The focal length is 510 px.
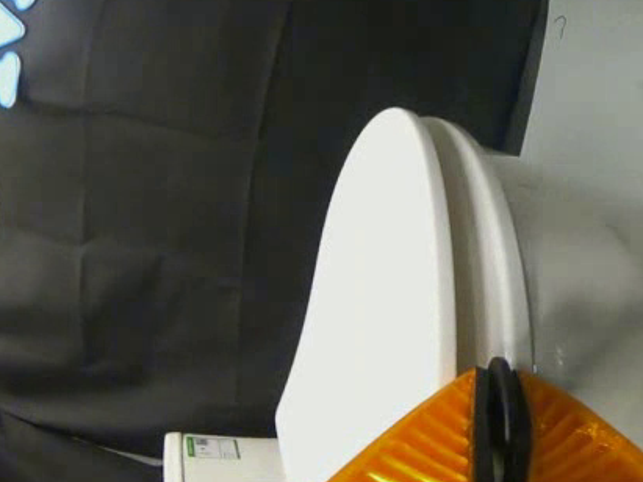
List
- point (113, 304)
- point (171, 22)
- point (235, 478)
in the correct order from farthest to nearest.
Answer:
point (113, 304) → point (171, 22) → point (235, 478)

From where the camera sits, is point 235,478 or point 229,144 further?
point 229,144

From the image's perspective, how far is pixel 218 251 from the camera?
105.2 centimetres

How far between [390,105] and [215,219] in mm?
440

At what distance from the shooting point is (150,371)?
1125mm

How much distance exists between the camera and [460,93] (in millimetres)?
989

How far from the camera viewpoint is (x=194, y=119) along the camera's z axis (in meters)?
0.96

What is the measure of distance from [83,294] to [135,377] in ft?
0.80

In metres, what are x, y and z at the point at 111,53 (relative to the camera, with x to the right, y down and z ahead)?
(-0.450, -0.382, 0.908)

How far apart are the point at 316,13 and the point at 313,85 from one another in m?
0.16

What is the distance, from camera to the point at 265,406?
1175 millimetres

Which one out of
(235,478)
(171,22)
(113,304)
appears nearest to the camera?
(235,478)

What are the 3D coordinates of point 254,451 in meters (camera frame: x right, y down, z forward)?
(-0.100, 0.281, 0.562)

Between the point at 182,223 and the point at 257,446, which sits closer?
the point at 257,446

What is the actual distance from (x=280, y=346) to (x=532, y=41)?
95.3 centimetres

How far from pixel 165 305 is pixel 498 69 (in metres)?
0.92

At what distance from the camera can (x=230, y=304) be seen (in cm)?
109.0

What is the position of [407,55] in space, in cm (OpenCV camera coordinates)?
(15.7, -42.3, 95.5)

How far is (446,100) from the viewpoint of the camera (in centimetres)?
99.3

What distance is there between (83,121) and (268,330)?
2.041 ft

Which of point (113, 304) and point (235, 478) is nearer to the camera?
point (235, 478)

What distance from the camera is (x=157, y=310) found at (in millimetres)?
1082

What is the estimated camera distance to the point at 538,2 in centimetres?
93.3
